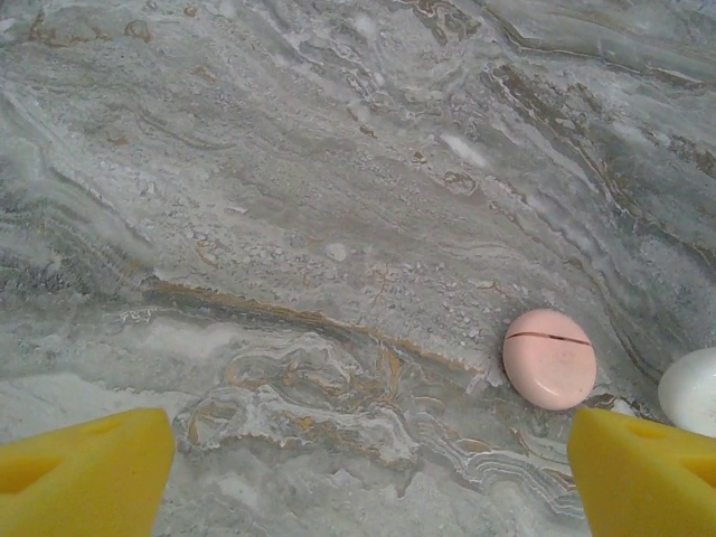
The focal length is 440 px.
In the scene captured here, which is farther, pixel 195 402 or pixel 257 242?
pixel 257 242

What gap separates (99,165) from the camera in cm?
20.7

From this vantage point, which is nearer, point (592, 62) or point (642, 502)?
point (642, 502)

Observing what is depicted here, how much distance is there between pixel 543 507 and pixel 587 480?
140 millimetres

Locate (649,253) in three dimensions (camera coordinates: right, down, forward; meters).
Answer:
(0.192, -0.011, 0.291)

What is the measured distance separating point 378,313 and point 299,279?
4.3cm

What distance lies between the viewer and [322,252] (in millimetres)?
223

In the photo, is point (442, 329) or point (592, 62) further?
point (592, 62)

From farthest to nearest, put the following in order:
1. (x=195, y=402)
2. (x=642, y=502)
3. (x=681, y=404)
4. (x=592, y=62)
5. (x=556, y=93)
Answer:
1. (x=592, y=62)
2. (x=556, y=93)
3. (x=681, y=404)
4. (x=195, y=402)
5. (x=642, y=502)

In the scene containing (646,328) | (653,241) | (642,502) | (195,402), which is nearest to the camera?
(642,502)

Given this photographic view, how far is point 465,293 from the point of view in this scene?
0.238 meters

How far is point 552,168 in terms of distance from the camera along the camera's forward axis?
11.62 inches

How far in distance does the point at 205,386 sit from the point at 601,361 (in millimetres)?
210

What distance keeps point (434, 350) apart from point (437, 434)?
4.0 centimetres

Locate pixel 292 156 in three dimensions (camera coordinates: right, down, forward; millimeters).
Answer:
(-39, -62, 240)

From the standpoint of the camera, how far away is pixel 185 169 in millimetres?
219

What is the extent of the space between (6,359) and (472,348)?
20.3cm

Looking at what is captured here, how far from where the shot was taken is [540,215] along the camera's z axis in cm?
27.6

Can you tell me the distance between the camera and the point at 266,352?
19.7 cm

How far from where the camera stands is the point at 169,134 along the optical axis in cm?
22.4

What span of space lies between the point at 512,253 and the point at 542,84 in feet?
0.504

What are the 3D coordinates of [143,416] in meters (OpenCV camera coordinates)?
(-0.043, 0.029, 0.085)

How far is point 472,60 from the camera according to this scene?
1.031 feet
